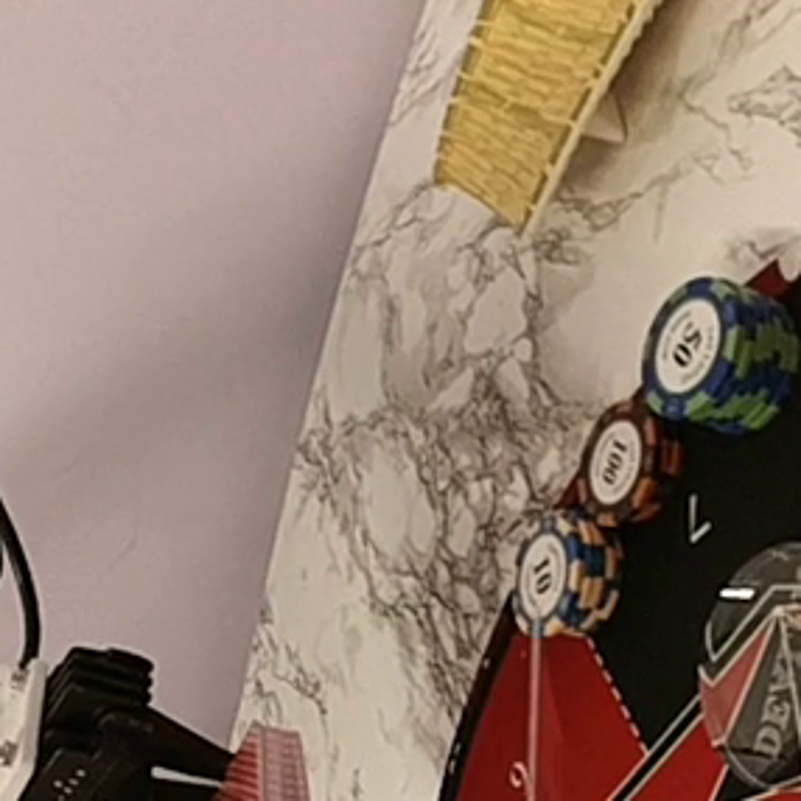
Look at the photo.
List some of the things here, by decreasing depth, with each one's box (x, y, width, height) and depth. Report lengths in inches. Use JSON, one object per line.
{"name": "green blue poker chip", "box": [513, 510, 109, 129], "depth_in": 11.8}
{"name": "green blue poker chip", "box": [644, 277, 157, 157], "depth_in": 9.5}

